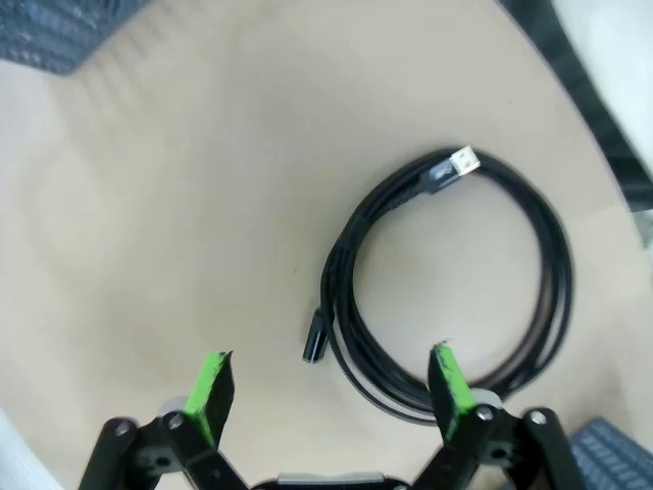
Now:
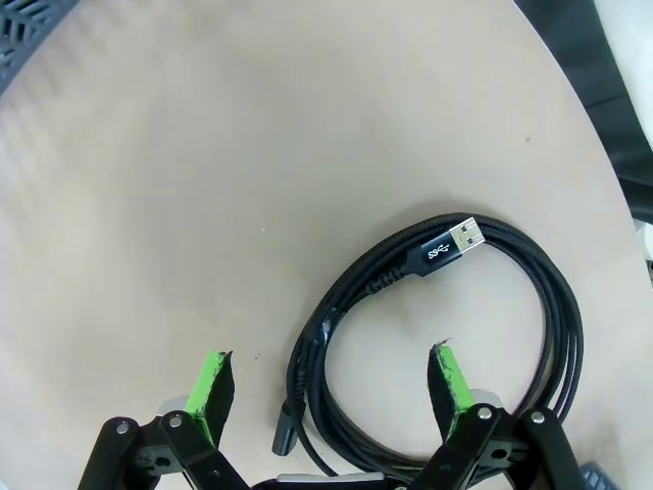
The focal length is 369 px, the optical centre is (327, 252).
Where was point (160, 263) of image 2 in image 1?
[222, 189]
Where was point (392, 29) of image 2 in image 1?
[406, 23]
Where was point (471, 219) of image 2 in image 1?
[468, 147]
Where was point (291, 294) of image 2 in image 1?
[328, 214]
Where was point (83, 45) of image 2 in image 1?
[168, 24]
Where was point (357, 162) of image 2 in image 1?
[381, 114]
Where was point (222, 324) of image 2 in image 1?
[269, 240]
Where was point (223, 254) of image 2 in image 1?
[276, 181]
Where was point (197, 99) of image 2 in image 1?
[262, 67]
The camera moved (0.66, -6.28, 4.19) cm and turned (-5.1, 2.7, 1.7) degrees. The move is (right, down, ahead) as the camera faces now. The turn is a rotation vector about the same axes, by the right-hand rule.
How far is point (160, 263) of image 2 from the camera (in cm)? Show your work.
Match in image 1: (222, 189)
Lens distortion: too large to triangulate
Depth ≈ 17.4 cm
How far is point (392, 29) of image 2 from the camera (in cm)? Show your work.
Match in image 1: (406, 23)
Lens distortion: too large to triangulate
Depth ≈ 15.2 cm
